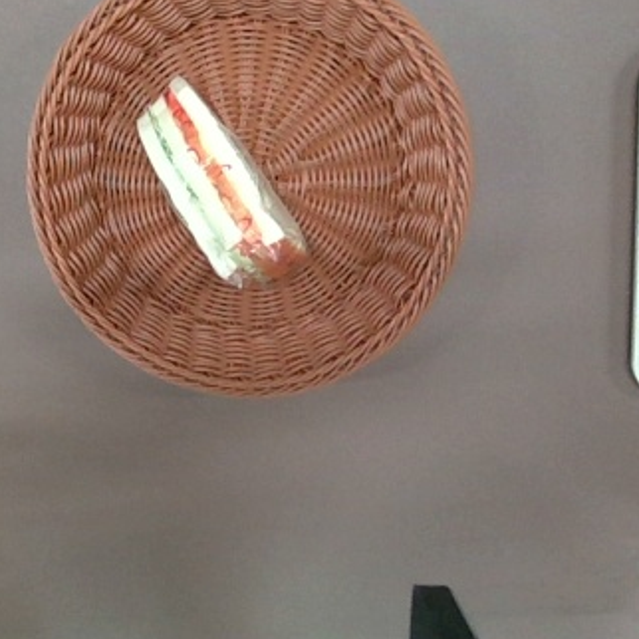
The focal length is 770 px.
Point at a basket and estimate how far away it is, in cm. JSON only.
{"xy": [380, 243], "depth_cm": 55.9}
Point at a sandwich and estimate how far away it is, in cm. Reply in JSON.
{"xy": [219, 187], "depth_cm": 46.6}
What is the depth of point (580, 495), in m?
0.635
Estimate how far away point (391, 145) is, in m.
0.538
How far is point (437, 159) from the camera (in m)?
0.513
